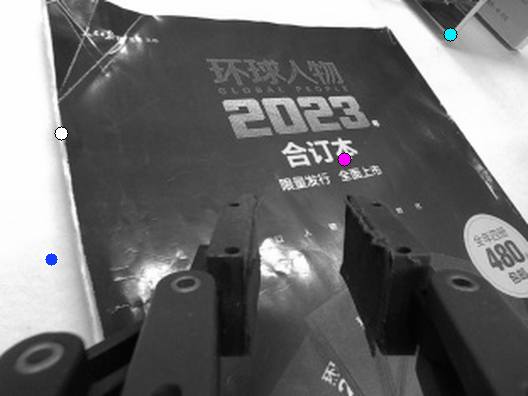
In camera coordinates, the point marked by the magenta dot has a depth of 17.9 cm.
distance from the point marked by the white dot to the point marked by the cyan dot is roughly 29.7 cm
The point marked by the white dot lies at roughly 13.5 cm from the camera.
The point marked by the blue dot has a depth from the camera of 11.7 cm.
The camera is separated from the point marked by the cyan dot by 29.3 cm.
